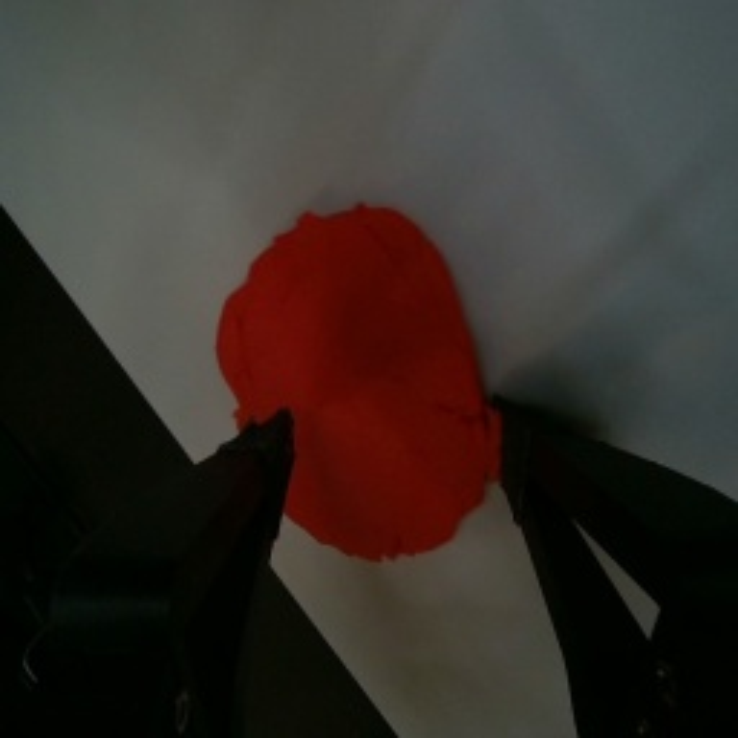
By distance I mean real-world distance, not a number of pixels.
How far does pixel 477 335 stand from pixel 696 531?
2.68 inches

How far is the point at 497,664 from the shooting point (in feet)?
0.522

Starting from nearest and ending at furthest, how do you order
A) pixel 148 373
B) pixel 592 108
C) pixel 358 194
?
pixel 592 108 < pixel 358 194 < pixel 148 373

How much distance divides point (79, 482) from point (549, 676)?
0.224 meters

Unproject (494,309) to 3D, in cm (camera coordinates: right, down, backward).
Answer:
(3.6, -1.3, -12.8)

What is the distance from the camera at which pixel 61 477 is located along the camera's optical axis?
0.760 ft

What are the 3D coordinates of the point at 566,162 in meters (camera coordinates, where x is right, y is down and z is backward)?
(0.049, -0.039, -0.112)

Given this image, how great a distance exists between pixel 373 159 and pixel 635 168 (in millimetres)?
67

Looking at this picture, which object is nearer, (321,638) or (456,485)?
(456,485)

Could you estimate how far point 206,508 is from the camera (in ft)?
0.287

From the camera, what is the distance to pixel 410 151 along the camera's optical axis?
0.410ft

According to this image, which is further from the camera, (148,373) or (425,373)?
(148,373)

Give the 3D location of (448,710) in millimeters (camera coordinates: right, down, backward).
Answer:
(31, 98, -173)

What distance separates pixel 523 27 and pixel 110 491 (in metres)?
0.224

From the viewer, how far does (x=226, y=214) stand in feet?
0.498

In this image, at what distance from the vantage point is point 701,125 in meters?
0.100

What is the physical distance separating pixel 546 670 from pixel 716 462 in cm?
7.5

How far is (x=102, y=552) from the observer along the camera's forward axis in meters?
0.075

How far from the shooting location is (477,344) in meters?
0.132

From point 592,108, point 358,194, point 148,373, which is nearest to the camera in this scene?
point 592,108

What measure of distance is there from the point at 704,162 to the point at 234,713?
14.1cm

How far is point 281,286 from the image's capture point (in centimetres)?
14.5
